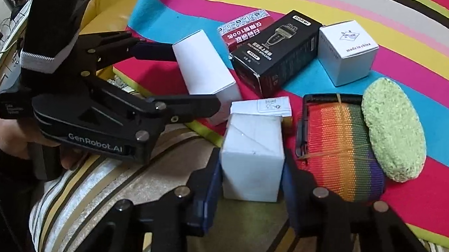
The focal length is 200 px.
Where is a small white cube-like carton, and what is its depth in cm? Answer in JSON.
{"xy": [251, 155], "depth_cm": 10.0}
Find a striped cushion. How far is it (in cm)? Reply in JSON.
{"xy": [116, 192], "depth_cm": 10.5}
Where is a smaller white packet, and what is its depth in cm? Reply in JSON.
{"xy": [266, 107], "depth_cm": 14.8}
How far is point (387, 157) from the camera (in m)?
0.10
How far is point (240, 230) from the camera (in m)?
0.10
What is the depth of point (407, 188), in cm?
11.7
